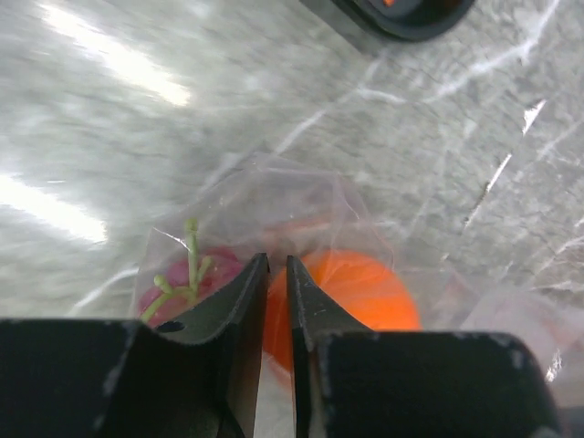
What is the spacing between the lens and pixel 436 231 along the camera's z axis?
8.64 inches

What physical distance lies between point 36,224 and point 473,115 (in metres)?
0.233

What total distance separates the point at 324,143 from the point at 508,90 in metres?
0.123

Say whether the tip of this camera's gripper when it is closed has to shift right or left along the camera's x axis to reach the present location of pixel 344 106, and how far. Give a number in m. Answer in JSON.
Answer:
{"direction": "right", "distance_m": 0.033}

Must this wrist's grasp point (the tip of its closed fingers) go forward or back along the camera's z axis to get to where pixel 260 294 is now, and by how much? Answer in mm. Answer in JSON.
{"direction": "back", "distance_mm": 28}

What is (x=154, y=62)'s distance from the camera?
0.499 feet

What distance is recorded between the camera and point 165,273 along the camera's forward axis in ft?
0.570

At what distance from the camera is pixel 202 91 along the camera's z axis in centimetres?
16.1

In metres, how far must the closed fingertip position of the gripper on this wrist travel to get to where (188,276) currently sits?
0.052

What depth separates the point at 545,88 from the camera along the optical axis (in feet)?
0.723

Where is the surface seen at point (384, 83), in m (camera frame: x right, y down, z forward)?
(0.049, -0.072, 0.187)

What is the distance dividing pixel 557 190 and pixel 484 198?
0.214 feet

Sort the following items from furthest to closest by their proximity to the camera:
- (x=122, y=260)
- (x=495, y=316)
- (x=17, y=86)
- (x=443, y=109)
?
(x=495, y=316), (x=443, y=109), (x=122, y=260), (x=17, y=86)

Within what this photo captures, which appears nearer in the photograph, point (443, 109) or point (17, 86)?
point (17, 86)

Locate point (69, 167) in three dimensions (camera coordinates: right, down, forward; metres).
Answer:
(-0.095, -0.023, 0.152)

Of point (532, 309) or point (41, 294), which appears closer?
point (41, 294)

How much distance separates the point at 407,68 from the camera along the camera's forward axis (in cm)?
18.9

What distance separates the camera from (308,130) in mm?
180

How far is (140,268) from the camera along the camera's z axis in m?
0.170

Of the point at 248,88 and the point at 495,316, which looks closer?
the point at 248,88

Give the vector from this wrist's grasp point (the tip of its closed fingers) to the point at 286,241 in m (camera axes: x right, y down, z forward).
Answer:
(0.003, -0.007, 0.039)

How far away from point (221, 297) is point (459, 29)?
19.3 centimetres

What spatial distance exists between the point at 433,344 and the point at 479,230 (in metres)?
0.226

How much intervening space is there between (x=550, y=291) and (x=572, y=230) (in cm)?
4.8

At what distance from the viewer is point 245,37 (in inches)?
6.34

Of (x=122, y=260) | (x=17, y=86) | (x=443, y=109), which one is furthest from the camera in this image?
(x=443, y=109)

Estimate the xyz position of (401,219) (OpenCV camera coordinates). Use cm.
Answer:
(6.5, -0.1, 21.0)
